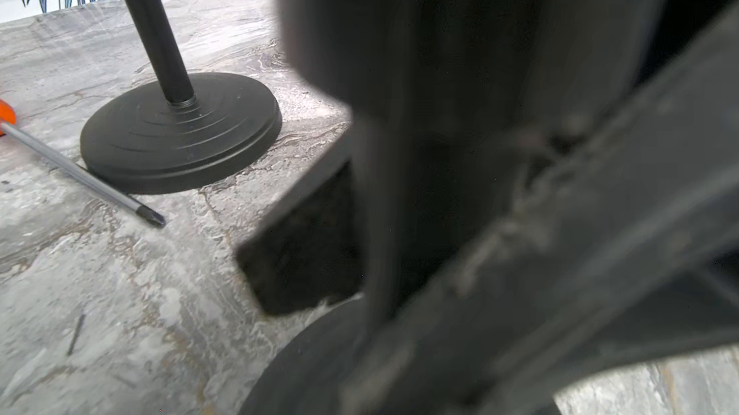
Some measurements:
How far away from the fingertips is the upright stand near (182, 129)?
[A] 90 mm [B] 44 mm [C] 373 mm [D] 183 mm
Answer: [D] 183 mm
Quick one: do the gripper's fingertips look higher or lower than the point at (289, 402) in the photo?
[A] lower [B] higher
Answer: [B] higher
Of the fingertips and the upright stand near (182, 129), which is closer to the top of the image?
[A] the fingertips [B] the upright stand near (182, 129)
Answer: [B] the upright stand near (182, 129)
